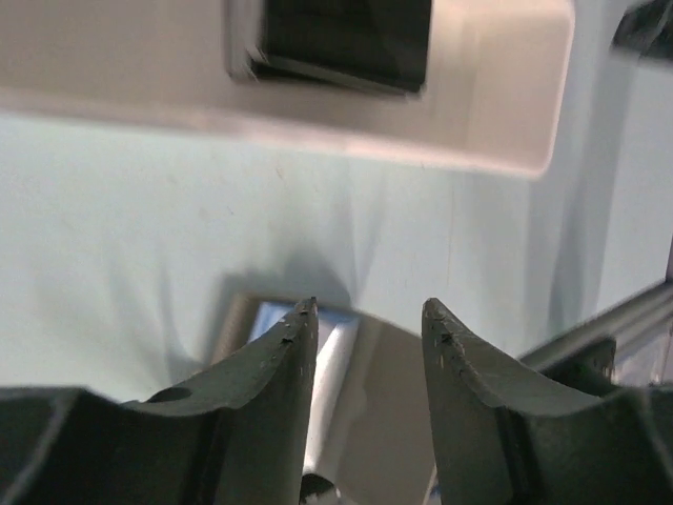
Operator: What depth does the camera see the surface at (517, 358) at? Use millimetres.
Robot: about 399 mm
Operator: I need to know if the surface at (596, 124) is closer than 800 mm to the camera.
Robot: yes
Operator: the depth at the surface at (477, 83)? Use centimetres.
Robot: about 29.1 cm
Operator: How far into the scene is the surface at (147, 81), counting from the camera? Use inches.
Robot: about 7.4 in
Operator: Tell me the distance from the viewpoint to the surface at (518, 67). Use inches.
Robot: about 10.5 in
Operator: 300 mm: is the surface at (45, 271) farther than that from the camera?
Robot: no
